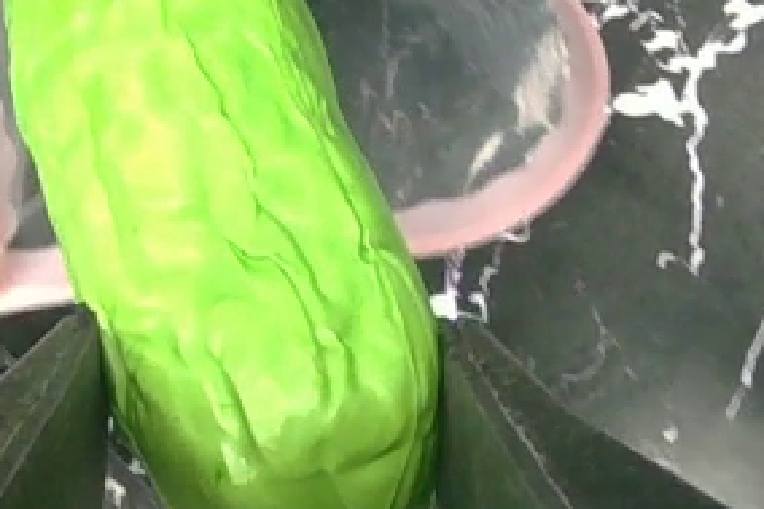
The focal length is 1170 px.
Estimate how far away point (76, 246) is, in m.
0.143
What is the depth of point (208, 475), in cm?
12.5
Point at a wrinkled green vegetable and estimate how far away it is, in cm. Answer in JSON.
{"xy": [248, 286], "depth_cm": 13.0}
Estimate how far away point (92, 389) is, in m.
0.126
